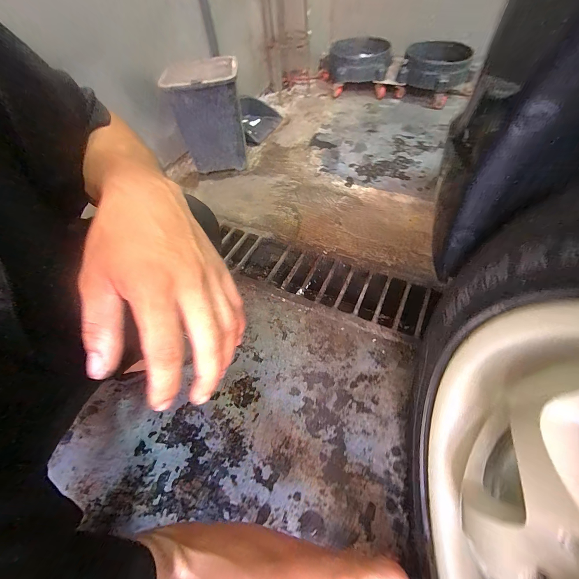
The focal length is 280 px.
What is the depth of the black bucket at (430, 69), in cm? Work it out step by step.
Endpoints: (400, 68), (470, 68)
True size ≈ 33.0 cm
Size in the image = 470 − 400 = 70 px
Distance = focal length × true size ÷ size in the image = 280 × 33.0 ÷ 70 = 132.0 cm
